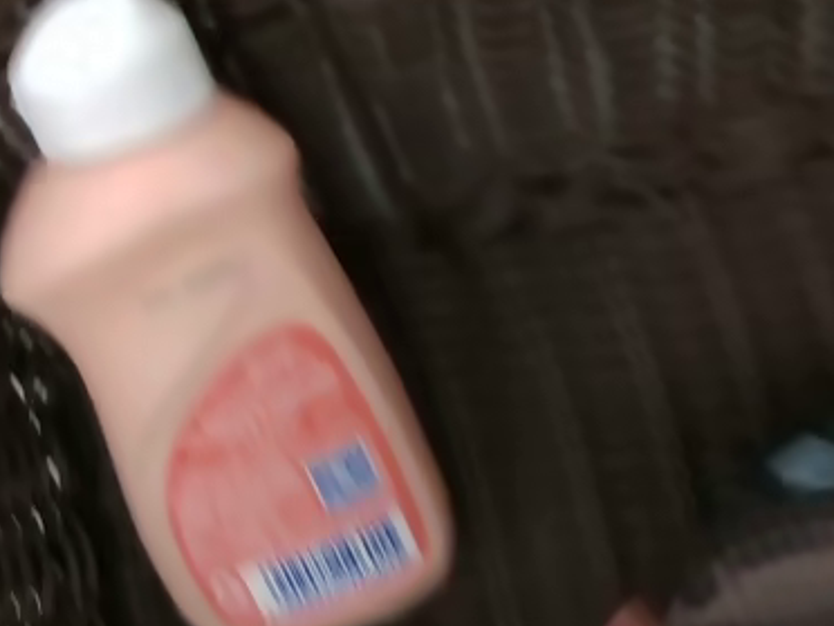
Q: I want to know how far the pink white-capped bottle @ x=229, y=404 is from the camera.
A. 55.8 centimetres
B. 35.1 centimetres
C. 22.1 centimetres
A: C. 22.1 centimetres
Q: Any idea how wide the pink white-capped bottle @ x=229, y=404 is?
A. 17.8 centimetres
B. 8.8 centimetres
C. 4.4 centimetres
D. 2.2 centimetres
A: C. 4.4 centimetres
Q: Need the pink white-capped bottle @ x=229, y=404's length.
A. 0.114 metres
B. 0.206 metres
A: A. 0.114 metres
